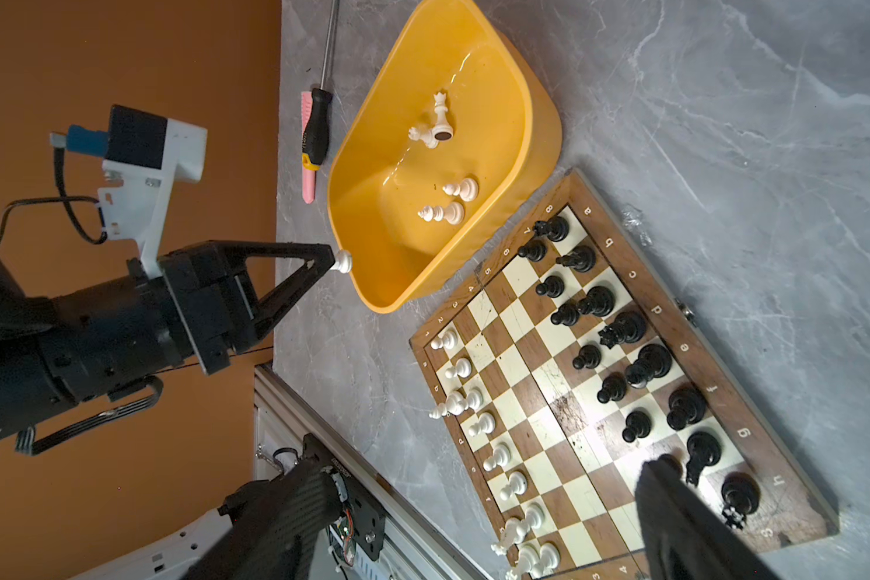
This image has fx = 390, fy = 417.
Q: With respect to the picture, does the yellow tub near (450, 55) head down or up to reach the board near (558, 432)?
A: Down
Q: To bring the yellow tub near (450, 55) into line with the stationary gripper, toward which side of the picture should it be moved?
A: Right
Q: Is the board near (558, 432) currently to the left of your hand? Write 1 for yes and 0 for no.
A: 0
